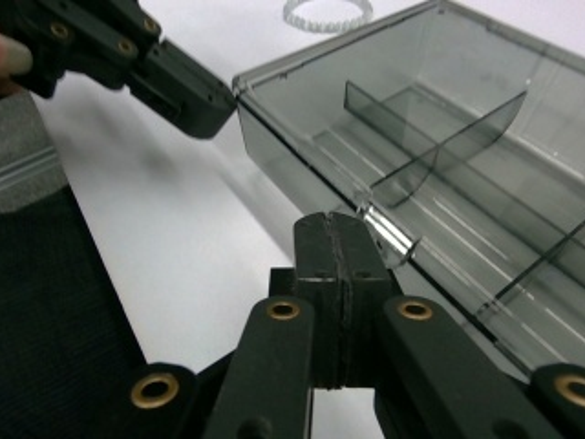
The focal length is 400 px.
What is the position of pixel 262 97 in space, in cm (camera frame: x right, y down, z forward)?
(-1.3, -5.2, 16.9)

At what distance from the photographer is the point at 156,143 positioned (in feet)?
0.713

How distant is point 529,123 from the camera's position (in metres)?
0.193

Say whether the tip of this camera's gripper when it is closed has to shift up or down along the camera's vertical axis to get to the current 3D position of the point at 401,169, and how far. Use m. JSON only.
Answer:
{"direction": "up", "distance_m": 0.027}

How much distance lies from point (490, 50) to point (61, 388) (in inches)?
10.98

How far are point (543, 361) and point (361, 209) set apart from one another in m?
0.088

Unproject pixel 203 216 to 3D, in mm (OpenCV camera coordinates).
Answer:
(-41, -1, 184)

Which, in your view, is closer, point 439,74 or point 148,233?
point 148,233

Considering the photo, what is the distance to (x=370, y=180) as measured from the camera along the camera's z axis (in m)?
0.190

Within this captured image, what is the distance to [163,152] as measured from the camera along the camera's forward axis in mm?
212

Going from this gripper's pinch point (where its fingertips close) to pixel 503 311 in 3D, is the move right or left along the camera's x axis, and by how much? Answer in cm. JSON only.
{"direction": "right", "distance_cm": 7.0}

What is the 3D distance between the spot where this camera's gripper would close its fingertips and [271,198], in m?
0.080

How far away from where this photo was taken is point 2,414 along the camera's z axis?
0.200 metres

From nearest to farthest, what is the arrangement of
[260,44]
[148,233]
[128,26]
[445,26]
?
[128,26] < [148,233] < [445,26] < [260,44]

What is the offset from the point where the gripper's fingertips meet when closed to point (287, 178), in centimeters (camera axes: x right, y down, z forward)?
(-1.1, -2.3, 5.1)

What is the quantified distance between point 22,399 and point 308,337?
0.710ft

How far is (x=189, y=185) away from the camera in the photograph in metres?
0.197

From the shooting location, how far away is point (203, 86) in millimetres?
160

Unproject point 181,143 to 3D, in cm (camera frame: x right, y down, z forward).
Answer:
(-6.0, -4.1, 21.6)

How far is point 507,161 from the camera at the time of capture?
0.633 feet

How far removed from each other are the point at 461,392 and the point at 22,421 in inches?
9.14

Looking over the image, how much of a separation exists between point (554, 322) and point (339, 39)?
146mm

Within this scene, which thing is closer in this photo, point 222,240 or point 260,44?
point 222,240

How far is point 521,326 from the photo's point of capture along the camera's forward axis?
14.4 cm

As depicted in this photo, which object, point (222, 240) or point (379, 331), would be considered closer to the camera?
point (379, 331)

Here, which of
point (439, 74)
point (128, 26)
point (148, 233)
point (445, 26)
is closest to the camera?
point (128, 26)

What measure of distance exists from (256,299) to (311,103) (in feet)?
0.320
